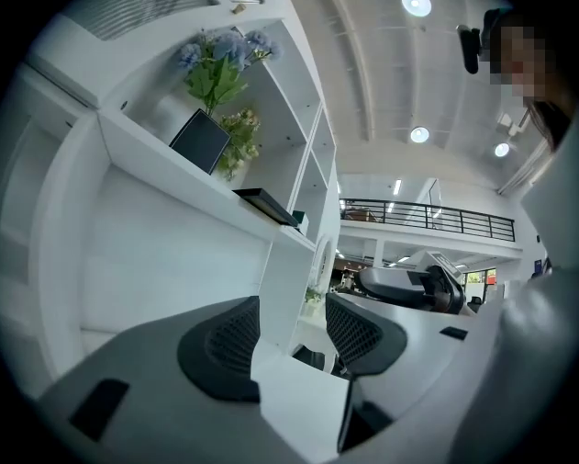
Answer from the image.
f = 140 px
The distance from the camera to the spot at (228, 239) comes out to 51 cm.
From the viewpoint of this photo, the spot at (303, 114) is 51 cm away.
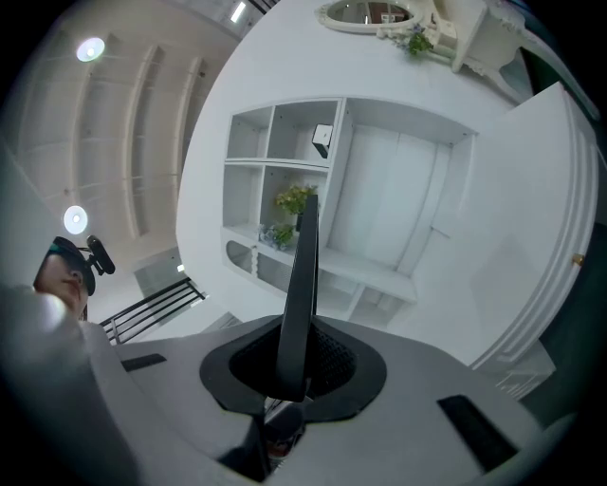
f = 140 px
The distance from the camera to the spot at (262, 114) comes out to 37 cm.
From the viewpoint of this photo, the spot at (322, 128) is 28 cm away.
